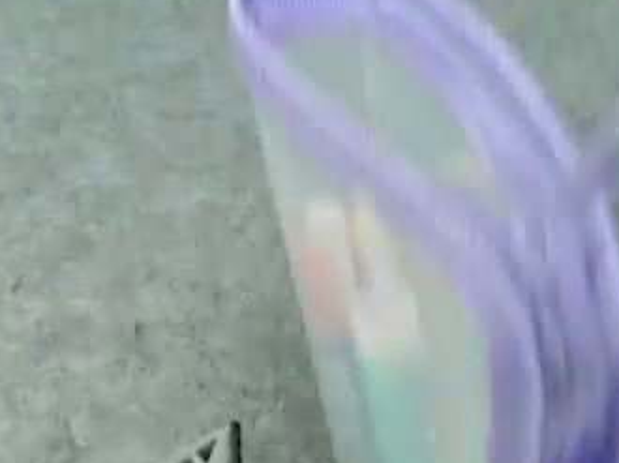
<question>how far away is the spot at column 188, row 8 from the camera in this shot
[A] 76.6 cm [B] 227.0 cm [C] 44.5 cm [D] 131.9 cm</question>
<answer>[C] 44.5 cm</answer>
<question>I need the actual distance from the spot at column 164, row 225 to the spot at column 92, row 360, not the on-screen one.
[A] 29.2 cm [B] 11.3 cm [C] 18.2 cm [D] 7.0 cm</question>
<answer>[D] 7.0 cm</answer>
<question>which is nearer, the spot at column 164, row 225 or the spot at column 62, row 405
[A] the spot at column 62, row 405 [B] the spot at column 164, row 225</question>
<answer>[A] the spot at column 62, row 405</answer>
